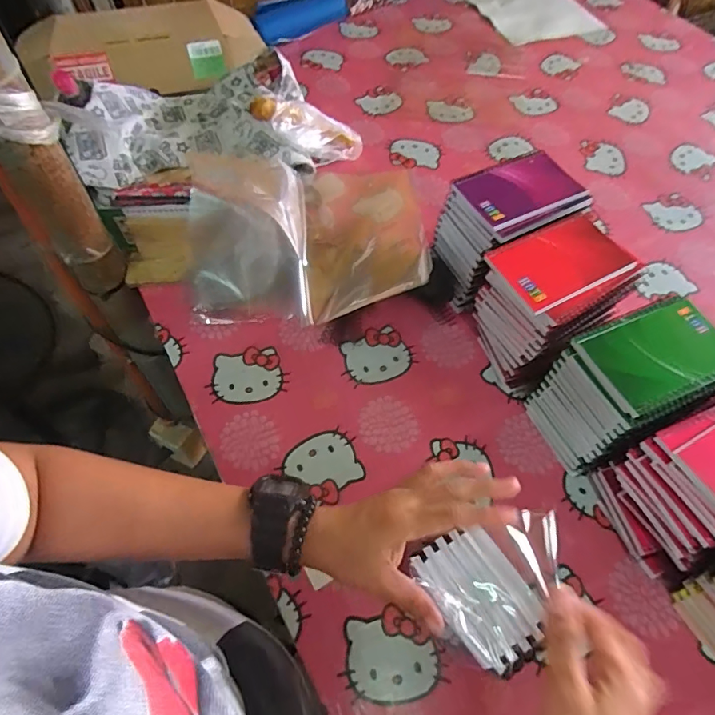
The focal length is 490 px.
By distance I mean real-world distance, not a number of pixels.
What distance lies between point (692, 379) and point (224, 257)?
50.7 centimetres

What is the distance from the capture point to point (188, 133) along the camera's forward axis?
71.1 centimetres

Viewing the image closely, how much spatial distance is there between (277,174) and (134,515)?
49.6cm

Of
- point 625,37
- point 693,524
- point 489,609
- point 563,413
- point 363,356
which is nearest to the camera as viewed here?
point 489,609

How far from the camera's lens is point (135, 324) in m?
0.684

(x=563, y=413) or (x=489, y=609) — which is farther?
(x=563, y=413)

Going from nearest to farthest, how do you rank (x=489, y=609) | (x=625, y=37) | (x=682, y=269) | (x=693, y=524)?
1. (x=489, y=609)
2. (x=693, y=524)
3. (x=682, y=269)
4. (x=625, y=37)

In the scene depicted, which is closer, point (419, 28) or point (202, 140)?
point (202, 140)

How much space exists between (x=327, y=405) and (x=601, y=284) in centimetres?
30.9

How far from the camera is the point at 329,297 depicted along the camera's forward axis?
1.971 ft

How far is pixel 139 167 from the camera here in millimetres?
678

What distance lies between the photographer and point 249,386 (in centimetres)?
56.2

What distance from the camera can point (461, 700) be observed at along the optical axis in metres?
0.412

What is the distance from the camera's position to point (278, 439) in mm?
531

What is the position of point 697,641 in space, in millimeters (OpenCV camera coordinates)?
(306, 255, 436)

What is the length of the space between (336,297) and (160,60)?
1.756ft

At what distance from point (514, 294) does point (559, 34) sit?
0.823 m

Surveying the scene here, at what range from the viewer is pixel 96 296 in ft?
2.082

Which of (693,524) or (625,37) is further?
(625,37)

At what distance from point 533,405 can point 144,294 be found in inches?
19.32

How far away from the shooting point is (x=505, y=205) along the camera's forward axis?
1.762 ft

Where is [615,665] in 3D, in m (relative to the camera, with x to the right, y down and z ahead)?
(0.153, 0.183, 0.288)

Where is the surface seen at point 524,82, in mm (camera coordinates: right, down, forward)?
(307, -505, 893)
